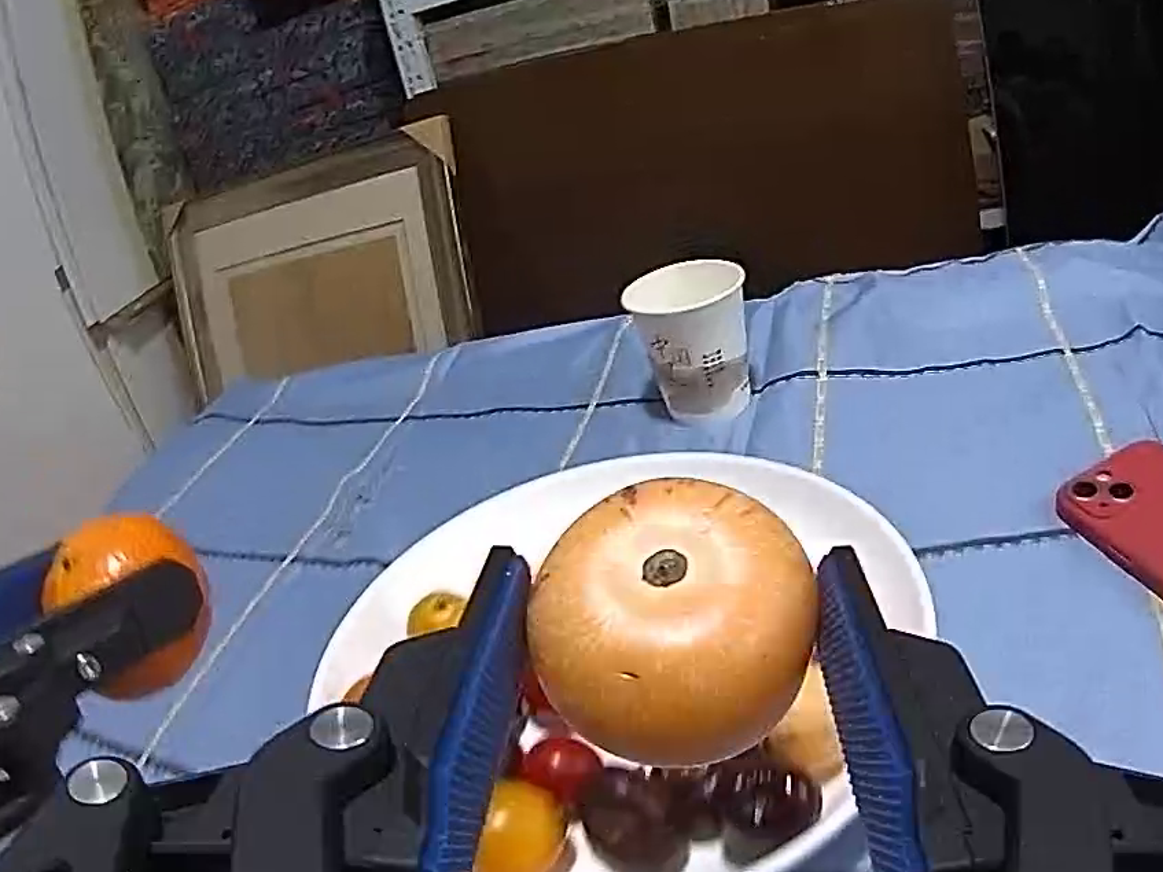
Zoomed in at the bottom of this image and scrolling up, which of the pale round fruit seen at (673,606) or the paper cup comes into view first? the pale round fruit
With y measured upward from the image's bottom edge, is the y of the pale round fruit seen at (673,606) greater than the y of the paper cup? no
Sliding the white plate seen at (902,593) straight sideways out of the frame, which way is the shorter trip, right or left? right
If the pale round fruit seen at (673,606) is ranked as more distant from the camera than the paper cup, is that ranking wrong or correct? wrong
